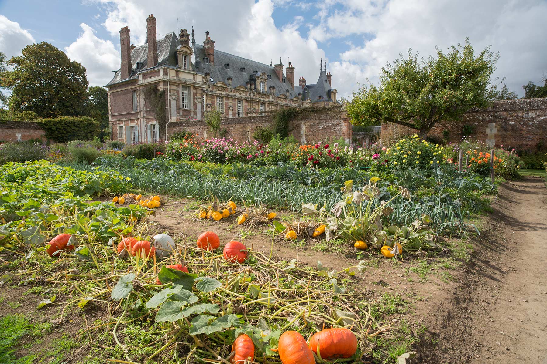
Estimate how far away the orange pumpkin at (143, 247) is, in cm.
213.3
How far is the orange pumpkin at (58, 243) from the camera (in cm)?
235.2
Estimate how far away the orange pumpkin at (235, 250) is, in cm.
222.3
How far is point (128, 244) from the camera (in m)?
2.287
